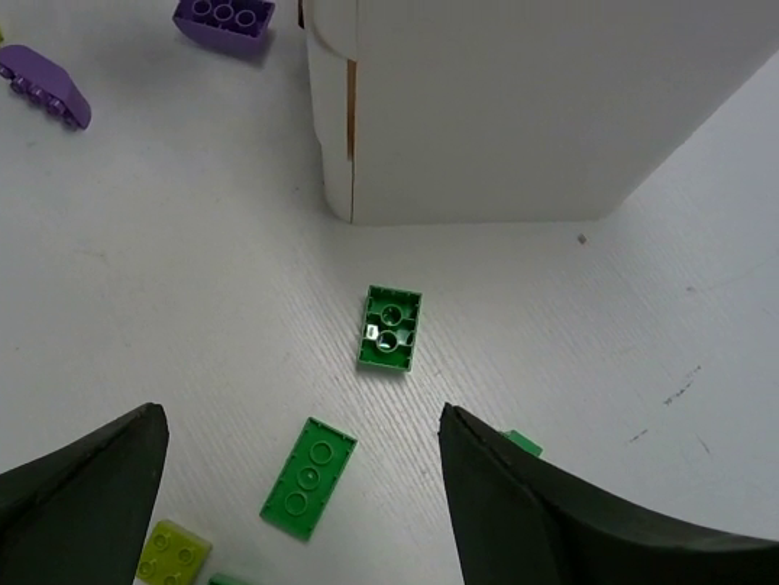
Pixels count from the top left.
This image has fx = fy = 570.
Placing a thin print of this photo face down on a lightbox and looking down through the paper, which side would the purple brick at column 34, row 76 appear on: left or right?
right

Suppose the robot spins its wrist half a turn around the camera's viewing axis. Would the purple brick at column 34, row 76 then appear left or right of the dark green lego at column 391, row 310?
right

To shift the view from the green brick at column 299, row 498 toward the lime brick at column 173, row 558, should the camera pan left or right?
left

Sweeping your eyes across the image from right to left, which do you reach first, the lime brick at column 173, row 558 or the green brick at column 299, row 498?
the green brick

